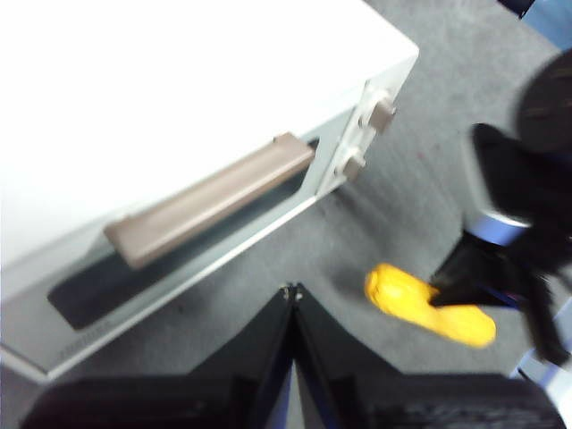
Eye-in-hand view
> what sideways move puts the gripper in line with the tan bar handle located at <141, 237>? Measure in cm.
8.2 centimetres to the left.
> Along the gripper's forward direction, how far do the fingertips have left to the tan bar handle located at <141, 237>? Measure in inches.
Approx. 3.7 inches.
